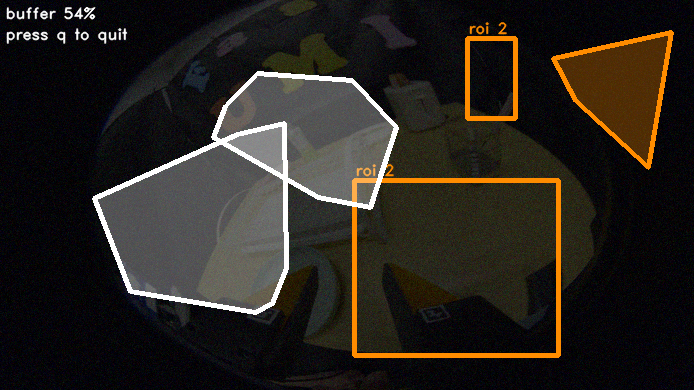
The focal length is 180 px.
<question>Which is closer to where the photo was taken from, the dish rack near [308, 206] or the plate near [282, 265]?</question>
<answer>the plate</answer>
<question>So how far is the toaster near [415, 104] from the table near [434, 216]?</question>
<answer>about 381 millimeters</answer>
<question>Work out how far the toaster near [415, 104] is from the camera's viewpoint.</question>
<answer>about 397 millimeters</answer>
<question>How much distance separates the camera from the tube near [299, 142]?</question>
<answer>about 568 millimeters</answer>
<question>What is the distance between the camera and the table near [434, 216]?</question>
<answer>about 228 millimeters</answer>
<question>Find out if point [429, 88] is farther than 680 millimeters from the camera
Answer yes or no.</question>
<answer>no</answer>
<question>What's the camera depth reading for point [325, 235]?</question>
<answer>about 261 millimeters</answer>
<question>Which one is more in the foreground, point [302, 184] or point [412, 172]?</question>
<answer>point [412, 172]</answer>
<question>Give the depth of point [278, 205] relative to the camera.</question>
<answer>about 499 millimeters</answer>
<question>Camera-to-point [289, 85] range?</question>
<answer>about 603 millimeters</answer>
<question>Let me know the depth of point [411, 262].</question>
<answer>about 191 millimeters</answer>
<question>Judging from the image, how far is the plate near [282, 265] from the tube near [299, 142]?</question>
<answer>about 472 millimeters</answer>
